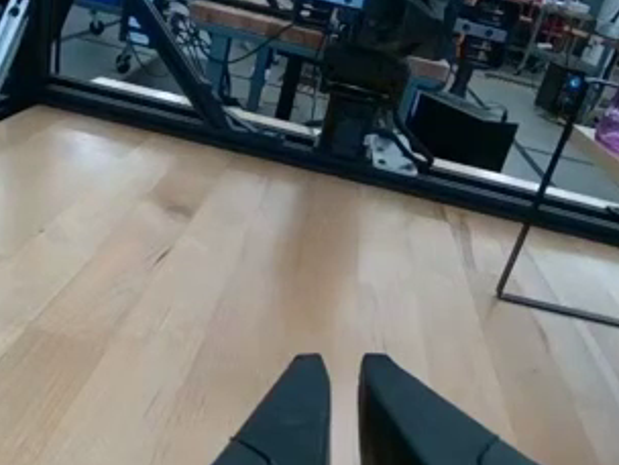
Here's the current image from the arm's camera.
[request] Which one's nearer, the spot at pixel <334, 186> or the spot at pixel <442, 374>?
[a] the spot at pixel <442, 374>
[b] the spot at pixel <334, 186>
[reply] a
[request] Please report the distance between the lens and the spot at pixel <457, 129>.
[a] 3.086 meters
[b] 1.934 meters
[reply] a
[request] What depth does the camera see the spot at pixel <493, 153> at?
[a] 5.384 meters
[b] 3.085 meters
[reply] b
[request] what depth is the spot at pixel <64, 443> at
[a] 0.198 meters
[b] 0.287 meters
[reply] b
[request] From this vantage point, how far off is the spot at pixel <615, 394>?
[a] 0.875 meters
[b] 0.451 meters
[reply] b
